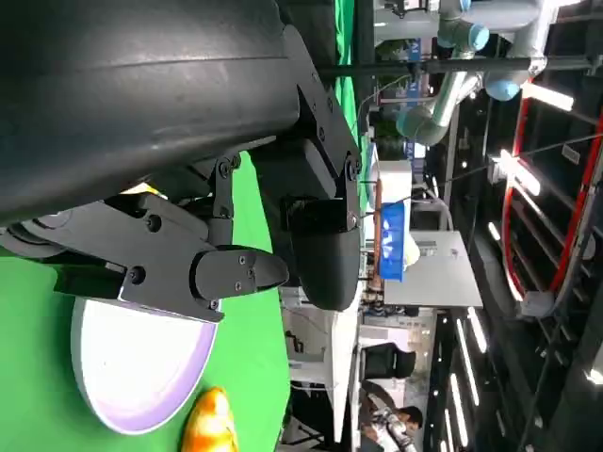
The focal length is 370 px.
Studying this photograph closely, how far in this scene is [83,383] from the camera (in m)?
0.232

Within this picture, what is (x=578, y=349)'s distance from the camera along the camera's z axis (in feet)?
12.597

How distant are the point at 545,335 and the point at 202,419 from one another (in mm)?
5399

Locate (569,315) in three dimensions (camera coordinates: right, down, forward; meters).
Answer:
(3.020, 1.023, 4.214)

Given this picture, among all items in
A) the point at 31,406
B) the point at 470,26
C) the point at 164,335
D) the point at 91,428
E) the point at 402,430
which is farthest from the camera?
the point at 402,430

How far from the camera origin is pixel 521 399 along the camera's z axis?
15.255 feet

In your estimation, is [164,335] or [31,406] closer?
[31,406]

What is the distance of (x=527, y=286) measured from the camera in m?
5.310

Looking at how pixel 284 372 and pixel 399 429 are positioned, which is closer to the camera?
pixel 284 372

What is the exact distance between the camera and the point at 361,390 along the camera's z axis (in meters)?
2.664

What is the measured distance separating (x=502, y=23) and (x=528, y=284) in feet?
15.972

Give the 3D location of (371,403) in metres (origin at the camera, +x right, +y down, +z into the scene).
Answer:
(0.424, 1.154, 2.406)

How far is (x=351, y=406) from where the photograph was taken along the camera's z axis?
2.297m

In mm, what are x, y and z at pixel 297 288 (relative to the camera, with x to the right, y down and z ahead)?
(-28, 187, 1129)

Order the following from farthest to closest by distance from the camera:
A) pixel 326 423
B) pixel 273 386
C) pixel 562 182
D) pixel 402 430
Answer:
pixel 562 182, pixel 326 423, pixel 402 430, pixel 273 386

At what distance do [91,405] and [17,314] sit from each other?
0.076 m

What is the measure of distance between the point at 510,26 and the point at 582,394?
12.864 ft

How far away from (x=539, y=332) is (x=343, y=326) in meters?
4.791

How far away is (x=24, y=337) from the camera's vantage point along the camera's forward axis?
21.4 cm

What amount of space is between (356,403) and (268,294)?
2.051m

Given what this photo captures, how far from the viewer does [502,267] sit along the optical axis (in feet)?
18.739

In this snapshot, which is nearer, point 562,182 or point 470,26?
point 470,26

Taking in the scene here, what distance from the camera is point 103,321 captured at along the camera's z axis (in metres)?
0.273
